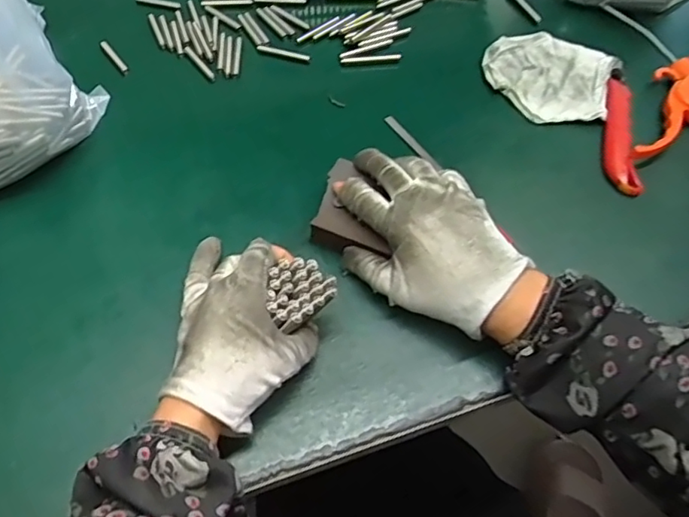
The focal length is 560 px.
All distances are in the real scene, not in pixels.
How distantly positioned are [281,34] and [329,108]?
0.408 ft

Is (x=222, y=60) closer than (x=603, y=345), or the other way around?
(x=603, y=345)

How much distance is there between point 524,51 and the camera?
53.5cm

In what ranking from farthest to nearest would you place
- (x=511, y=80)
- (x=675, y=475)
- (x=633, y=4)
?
(x=633, y=4) → (x=511, y=80) → (x=675, y=475)

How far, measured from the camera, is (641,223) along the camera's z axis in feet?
1.575

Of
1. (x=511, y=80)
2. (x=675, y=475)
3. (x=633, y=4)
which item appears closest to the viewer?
(x=675, y=475)

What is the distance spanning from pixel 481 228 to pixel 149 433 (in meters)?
0.245

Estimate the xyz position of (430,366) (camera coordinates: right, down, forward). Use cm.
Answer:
(5.3, 6.8, 39.8)

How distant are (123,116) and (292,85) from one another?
0.555 ft

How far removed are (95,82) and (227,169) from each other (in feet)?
0.601

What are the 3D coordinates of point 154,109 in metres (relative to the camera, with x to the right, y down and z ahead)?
(-0.188, -0.147, 0.512)

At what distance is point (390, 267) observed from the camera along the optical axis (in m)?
0.394

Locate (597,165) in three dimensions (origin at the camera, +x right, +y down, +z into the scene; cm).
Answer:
(20.8, -8.3, 49.5)

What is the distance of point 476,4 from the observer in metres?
0.624

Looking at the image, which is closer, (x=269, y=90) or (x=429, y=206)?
(x=429, y=206)

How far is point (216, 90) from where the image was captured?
0.525 metres

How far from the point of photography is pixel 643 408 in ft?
1.162

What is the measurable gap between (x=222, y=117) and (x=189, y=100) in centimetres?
4.1

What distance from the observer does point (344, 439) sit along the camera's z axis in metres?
0.372

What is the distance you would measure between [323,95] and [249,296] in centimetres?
25.4

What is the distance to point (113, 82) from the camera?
523 millimetres

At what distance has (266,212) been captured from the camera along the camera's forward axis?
1.500ft

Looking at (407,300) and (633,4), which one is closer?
(407,300)
